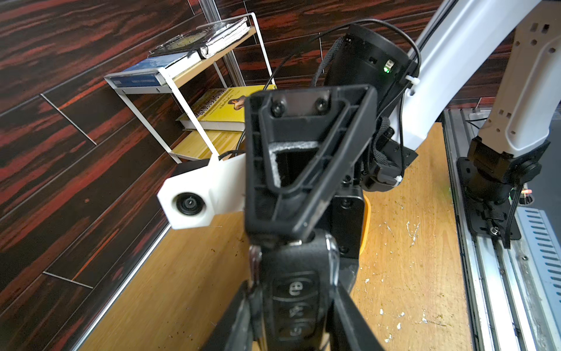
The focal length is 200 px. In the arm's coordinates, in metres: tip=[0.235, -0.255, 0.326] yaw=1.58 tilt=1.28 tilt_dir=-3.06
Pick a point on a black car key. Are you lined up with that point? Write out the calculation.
Black car key: at (298, 288)
Where the gripper would land, going straight down: below the picture
Gap right in the picture ~ 0.010 m
Gap up in the picture ~ -0.007 m (measured parallel to the ground, though from here the point appears above the landing spot)
Picture right, in the arm's axes = (cos(yaw), sin(yaw)) = (cos(1.58), sin(1.58)) = (-0.009, 1.000)
Picture up, in the arm's axes = (-sin(yaw), cos(yaw)) = (-1.000, -0.009)
Move = gap right * picture right + gap up * picture up = 0.010 * (-0.009, 1.000) + (-0.007) * (-1.000, -0.009) = (0.007, 0.010) m
New position = tip + move = (0.235, -0.255) + (0.007, 0.010) = (0.242, -0.245) m
Distance to move = sqrt(0.007**2 + 0.010**2) = 0.012 m
Lined up (within 0.02 m)? 0.012 < 0.02, so yes
